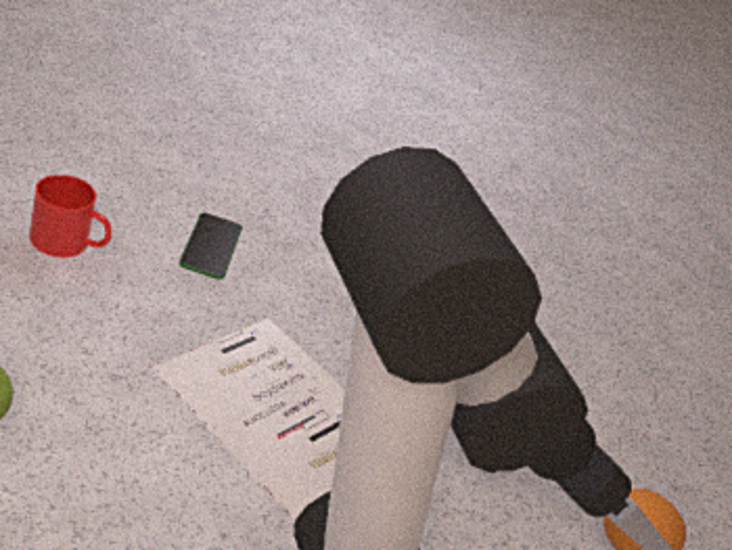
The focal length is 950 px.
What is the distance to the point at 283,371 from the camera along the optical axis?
1.260 metres

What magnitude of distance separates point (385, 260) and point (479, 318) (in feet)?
0.230

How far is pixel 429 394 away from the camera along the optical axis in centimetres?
66.5

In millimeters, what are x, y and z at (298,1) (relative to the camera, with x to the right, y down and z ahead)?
(-165, -651, 2269)

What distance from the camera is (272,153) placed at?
66.42 inches

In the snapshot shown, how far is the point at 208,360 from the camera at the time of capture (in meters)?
1.227

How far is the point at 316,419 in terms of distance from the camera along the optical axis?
1.212 m

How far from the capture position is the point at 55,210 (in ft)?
4.051

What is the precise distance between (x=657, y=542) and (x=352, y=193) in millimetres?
510

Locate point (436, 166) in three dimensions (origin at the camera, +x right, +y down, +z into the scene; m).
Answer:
(0.044, -0.071, 0.633)

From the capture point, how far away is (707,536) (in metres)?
1.292

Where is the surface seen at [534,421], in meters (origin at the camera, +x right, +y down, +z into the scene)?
(0.133, 0.118, 0.792)

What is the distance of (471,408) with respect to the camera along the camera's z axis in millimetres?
777

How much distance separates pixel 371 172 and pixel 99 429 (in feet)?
1.967

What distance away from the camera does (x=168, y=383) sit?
1170 mm
